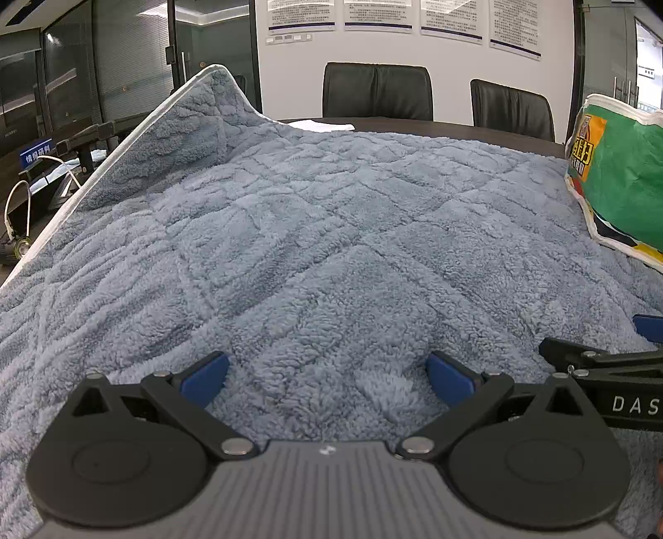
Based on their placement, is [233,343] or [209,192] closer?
[233,343]

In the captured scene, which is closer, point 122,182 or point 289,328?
point 289,328

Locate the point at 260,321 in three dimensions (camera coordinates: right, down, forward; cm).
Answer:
(-3.2, 2.0, 14.6)

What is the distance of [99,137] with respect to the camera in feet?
1.01

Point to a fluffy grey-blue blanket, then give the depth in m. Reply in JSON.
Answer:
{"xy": [314, 232], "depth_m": 0.205}

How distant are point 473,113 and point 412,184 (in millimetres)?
1264

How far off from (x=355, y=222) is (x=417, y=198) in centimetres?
7.8

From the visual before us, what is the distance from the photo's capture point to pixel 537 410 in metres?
0.06

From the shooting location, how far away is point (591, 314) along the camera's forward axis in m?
0.14

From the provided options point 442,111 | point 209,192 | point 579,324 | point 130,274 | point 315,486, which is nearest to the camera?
point 315,486

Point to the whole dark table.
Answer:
(455,127)

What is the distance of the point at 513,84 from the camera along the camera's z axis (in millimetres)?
2076

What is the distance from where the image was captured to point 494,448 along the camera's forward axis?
5.2 cm

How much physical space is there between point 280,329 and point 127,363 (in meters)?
0.08

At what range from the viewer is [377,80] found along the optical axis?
1.07 metres

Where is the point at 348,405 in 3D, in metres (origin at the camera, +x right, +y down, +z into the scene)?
(0.008, 0.048, 0.111)

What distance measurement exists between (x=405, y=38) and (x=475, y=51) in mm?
650

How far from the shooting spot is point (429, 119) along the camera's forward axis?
1105 millimetres

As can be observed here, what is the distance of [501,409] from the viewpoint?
0.07 metres
